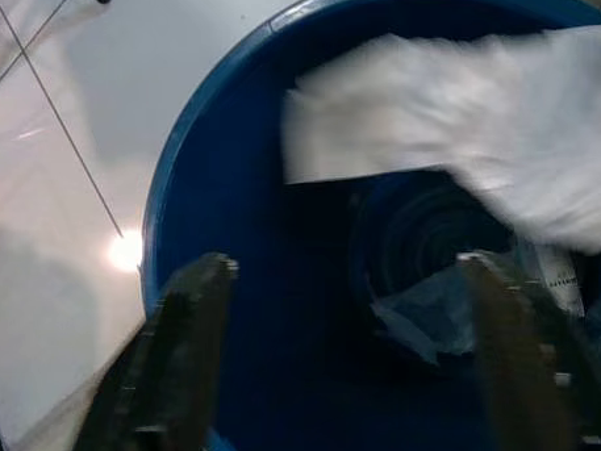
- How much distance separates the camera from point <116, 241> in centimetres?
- About 72.9 centimetres.
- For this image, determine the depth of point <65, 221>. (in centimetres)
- About 76.4 centimetres.
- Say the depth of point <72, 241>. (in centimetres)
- About 75.5 centimetres.
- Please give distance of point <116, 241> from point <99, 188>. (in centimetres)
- About 8.0 centimetres.
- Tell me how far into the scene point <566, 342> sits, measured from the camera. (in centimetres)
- About 7.6 centimetres.
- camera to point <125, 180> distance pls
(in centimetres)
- About 73.0 centimetres.
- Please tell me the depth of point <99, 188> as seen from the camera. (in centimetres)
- About 74.5 centimetres.
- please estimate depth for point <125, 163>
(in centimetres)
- About 73.2 centimetres.
